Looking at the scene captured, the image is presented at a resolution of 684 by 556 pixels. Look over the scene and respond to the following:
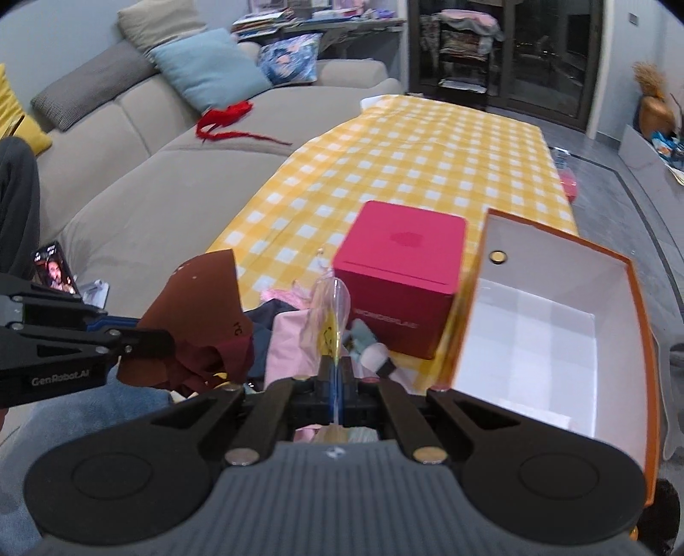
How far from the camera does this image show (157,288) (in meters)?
0.462

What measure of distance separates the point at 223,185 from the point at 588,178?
191.3 centimetres

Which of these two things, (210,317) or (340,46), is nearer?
(210,317)

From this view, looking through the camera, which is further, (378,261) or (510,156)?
(510,156)

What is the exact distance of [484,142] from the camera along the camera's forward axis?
71.1 cm

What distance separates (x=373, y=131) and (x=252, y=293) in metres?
0.579

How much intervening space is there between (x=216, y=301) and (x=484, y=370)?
0.923 feet

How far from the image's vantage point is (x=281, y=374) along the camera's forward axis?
28.0 cm

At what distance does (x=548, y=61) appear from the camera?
1.704m

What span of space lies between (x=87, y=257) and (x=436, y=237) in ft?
2.256

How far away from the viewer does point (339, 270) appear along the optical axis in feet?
0.930

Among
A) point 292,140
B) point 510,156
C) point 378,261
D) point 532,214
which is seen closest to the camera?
point 378,261

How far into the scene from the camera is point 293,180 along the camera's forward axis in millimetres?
613

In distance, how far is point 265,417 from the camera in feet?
0.258

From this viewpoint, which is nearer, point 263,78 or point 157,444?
point 157,444

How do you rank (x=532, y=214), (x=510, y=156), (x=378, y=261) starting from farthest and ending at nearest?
(x=510, y=156)
(x=532, y=214)
(x=378, y=261)

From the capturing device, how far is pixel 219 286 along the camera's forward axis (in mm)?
211

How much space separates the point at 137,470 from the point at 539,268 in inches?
16.78

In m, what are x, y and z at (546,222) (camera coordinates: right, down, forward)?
(0.378, -0.121, 0.482)

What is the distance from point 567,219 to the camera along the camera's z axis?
1.594ft

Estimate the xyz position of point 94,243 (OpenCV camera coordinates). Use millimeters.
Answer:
(-552, -103, 572)

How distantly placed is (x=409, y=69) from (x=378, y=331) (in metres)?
2.708

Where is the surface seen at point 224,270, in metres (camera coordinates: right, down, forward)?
(-0.078, -0.013, 0.214)
